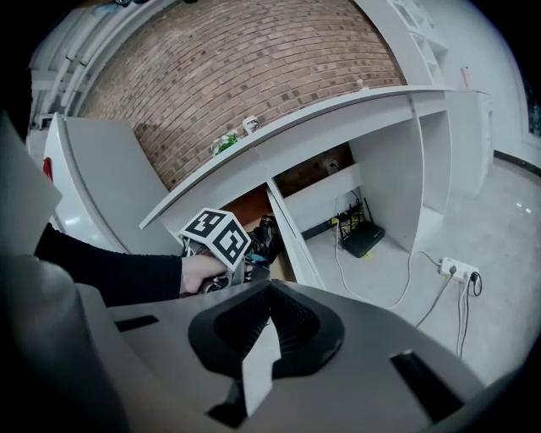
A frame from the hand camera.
Let me know the depth of the surface at (345, 276).
A) 19.0 cm B) 111.1 cm C) 34.3 cm D) 61.7 cm
-> D
Which sits closer to the camera, the surface at (319, 265) or the surface at (151, 220), in this frame?
A) the surface at (319, 265) B) the surface at (151, 220)
-> B
Of the surface at (212, 198) and the surface at (173, 113), which one is farther from the camera?
A) the surface at (173, 113) B) the surface at (212, 198)
-> A
Depth of the surface at (329, 239) from the viewer?
A) 48.0 cm B) 286.4 cm C) 87.1 cm D) 157.9 cm
-> C
Checking: how far is the surface at (230, 125) from my camera right now?
A) 64.8 cm B) 129.1 cm
-> A
